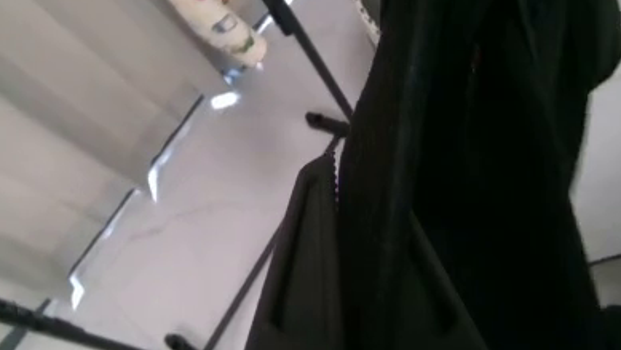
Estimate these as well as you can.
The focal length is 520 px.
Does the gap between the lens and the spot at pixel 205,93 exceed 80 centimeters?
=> yes
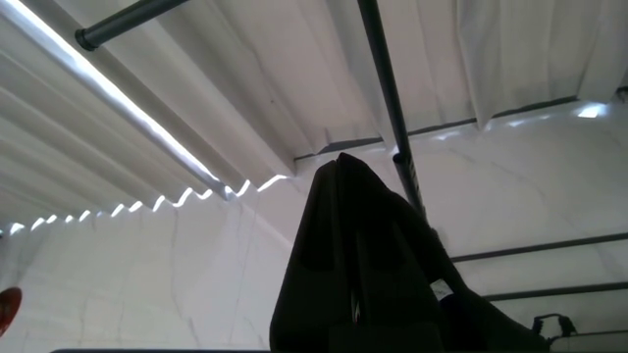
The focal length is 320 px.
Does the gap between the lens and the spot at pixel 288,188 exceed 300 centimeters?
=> no
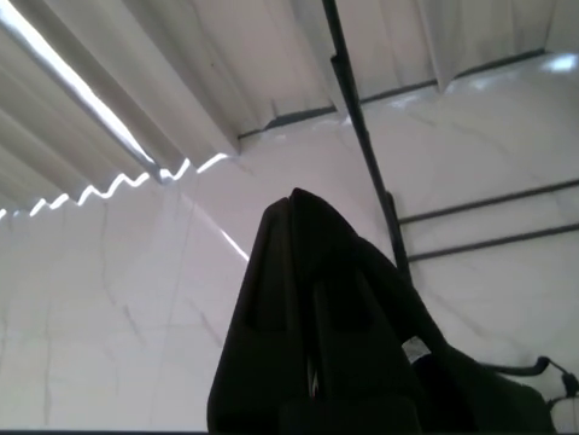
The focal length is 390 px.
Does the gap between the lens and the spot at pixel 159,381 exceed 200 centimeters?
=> no
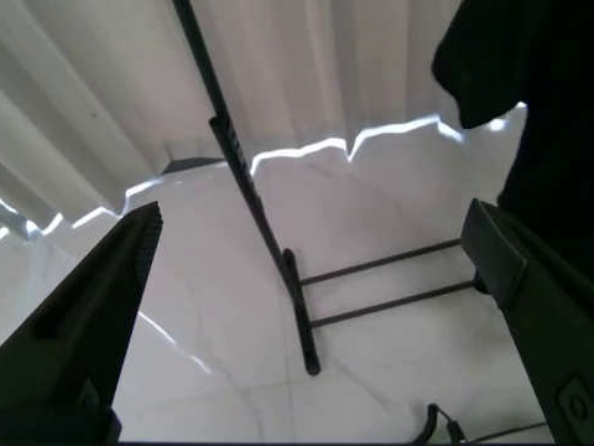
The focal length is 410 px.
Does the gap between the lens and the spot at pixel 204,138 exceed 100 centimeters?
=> yes
